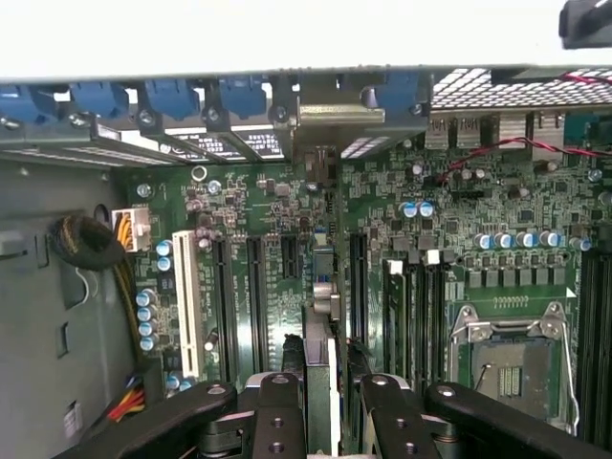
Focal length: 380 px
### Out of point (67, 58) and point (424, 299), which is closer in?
Point (67, 58).

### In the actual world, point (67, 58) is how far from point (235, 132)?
5.5cm.

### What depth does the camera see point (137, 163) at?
19.8cm.

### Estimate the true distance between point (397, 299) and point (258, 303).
8.3cm.

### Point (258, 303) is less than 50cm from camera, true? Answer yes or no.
Yes.

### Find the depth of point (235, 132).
12.1cm.

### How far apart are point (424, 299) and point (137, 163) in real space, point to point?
18.1cm.

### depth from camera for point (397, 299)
22.1cm.

